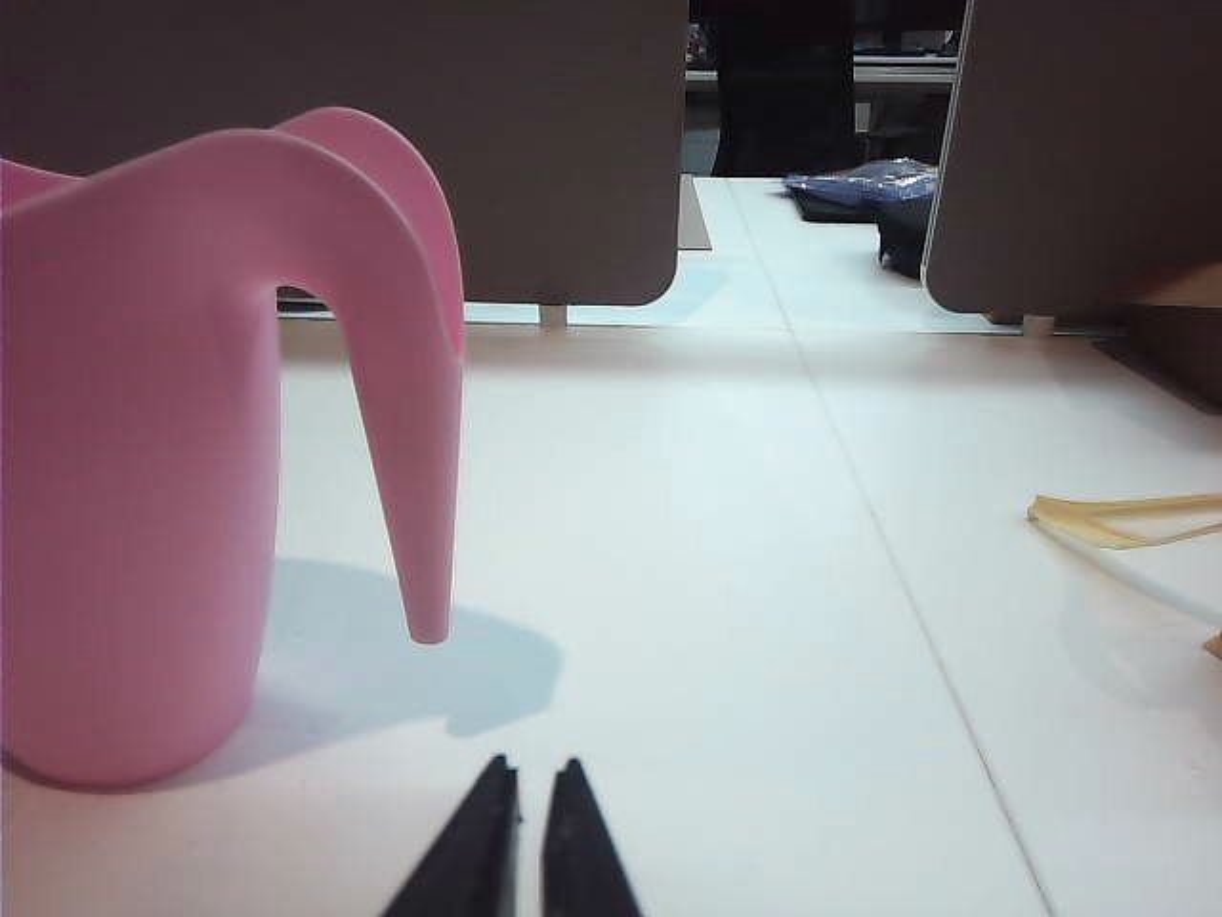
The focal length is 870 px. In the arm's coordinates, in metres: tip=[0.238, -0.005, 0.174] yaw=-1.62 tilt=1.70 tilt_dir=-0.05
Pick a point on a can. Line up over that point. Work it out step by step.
Can: at (132, 480)
Spot straight below the gripper: below the image
Offset right in the image ≈ -0.130 m
Offset up in the image ≈ 0.145 m
Image right, in the arm's axes = (cos(yaw), sin(yaw)) = (cos(-1.62), sin(-1.62)) = (-0.049, -0.999)
Image up, in the arm's axes = (-sin(yaw), cos(yaw)) = (0.999, -0.049)
Move = offset right · image right + offset up · image up = -0.130 · (-0.049, -0.999) + 0.145 · (0.999, -0.049) = (0.151, 0.123) m
Target = tip + move = (0.238, -0.005) + (0.151, 0.123) = (0.389, 0.118) m
Length of the move = √(0.151² + 0.123²) = 0.195 m
Lined up to begin with (within 0.02 m)? 0.195 ≥ 0.02, so no
